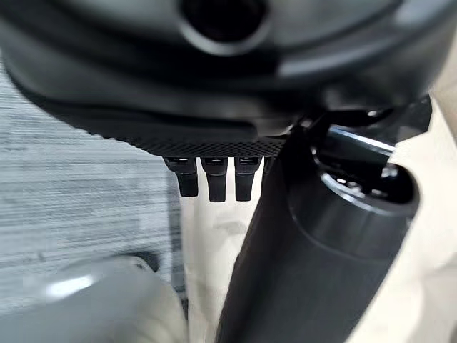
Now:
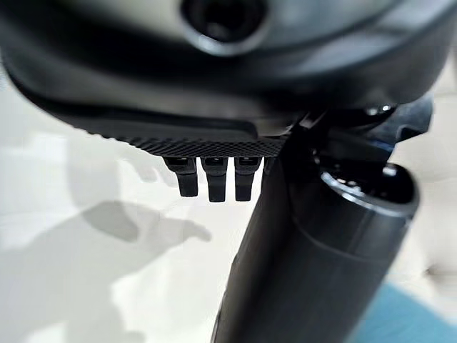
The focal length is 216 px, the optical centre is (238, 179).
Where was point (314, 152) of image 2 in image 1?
on the gripper
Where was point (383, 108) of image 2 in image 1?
moved
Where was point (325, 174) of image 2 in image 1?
on the gripper
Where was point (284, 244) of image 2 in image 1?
on the gripper
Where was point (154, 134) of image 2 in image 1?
on the gripper
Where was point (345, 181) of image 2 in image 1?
on the gripper
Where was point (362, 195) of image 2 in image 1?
on the gripper
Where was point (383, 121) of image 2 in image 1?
on the gripper
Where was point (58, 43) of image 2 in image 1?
on the gripper
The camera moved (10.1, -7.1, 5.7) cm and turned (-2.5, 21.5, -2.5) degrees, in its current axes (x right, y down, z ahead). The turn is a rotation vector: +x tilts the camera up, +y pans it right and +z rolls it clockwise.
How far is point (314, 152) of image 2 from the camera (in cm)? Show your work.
Match in image 1: it moves with the camera, so can't triangulate
Depth by eye ≈ 6.6 cm
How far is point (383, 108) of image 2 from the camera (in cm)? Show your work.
Match in image 1: it moved, so can't triangulate
Depth by eye ≈ 6.2 cm
